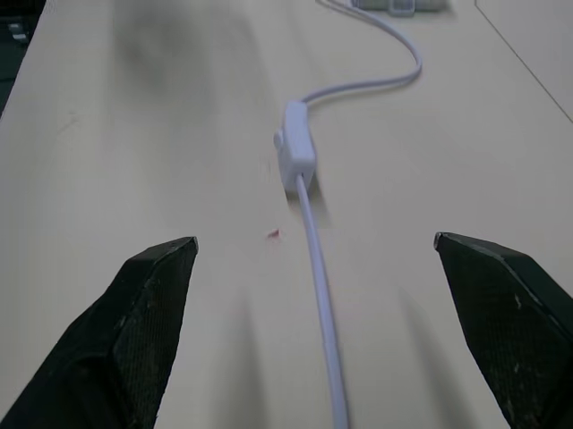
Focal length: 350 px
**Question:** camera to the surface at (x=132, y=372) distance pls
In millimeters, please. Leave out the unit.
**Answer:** 61

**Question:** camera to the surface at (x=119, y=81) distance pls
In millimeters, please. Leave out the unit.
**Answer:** 253

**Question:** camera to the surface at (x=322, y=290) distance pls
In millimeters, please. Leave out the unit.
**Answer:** 177

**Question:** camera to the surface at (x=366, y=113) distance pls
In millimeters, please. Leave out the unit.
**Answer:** 250

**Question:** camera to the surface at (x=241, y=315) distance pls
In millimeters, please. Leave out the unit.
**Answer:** 168

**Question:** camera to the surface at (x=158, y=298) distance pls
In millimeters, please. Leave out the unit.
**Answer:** 74

